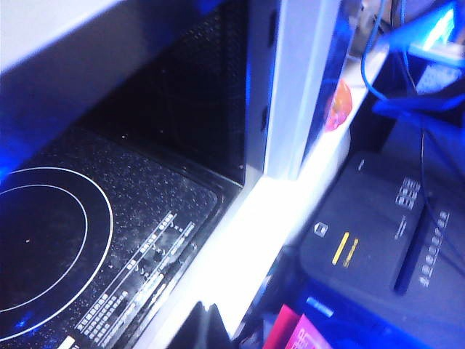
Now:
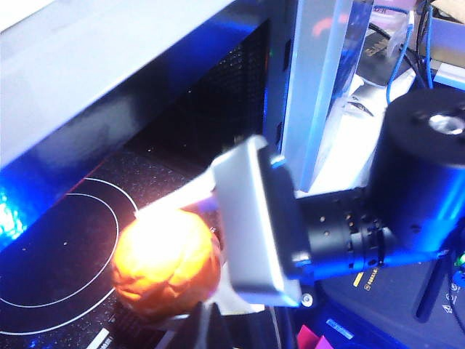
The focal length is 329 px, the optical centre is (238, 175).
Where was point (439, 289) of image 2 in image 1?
[416, 261]
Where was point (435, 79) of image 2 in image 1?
[409, 52]
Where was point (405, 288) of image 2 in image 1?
[383, 263]
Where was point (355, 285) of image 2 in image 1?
[334, 262]
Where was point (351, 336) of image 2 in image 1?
[331, 313]
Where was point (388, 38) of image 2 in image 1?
[362, 8]
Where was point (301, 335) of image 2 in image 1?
[282, 315]
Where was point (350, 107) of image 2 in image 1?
hidden
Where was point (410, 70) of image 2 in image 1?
[385, 42]
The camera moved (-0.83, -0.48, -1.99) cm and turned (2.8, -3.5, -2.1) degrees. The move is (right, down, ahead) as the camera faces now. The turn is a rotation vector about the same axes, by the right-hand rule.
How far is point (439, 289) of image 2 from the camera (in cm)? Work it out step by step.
Match in image 1: (416, 261)
Lens distortion: small
Without the rotation = (416, 261) rotated by (-2.8, 3.5, 2.1) degrees = (442, 289)
Disparity in x = 442 - 439 = 3 px, too small to triangulate
Depth by eye ≈ 57.0 cm
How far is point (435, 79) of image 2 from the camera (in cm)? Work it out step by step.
Match in image 1: (409, 52)
Lens distortion: small
Without the rotation = (409, 52) rotated by (-2.8, 3.5, 2.1) degrees = (436, 73)
Disparity in y = 73 - 79 = -6 px, too small to triangulate
Depth by eye ≈ 56.9 cm
